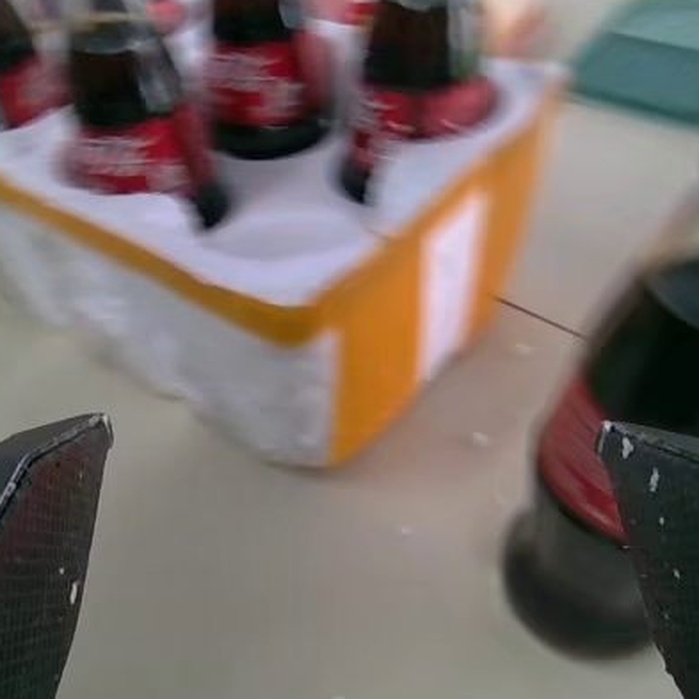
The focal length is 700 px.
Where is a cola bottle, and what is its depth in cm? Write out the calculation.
Pixel: (269, 66)
Edges: (208, 68), (328, 68)
Size in the image = 328 - 208 = 120 px
Real size ≈ 5.1 cm
Depth = focal length * real size / size in the image = 700 * 5.1 / 120 = 29.7 cm
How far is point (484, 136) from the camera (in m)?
0.251
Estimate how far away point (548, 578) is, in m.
0.215
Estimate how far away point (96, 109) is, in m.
0.250
